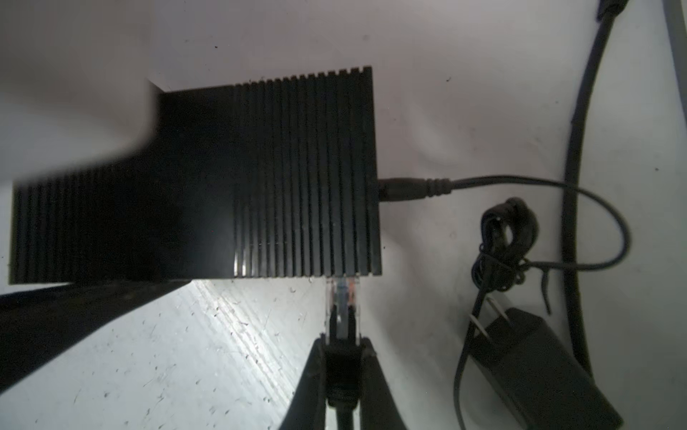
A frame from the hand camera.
Question: Checking: how far is point x=317, y=267 from my camera right now?
[A] 5.5 inches
[B] 3.1 inches
[C] 0.9 inches
[D] 1.7 inches
Answer: [B] 3.1 inches

Question: point x=170, y=222 or point x=116, y=340 nearer to camera
[A] point x=170, y=222
[B] point x=116, y=340
Answer: [A] point x=170, y=222

Question: Please tell me the depth of point x=549, y=347 as seen from the camera.
[A] 6.9 inches
[B] 4.3 inches
Answer: [B] 4.3 inches

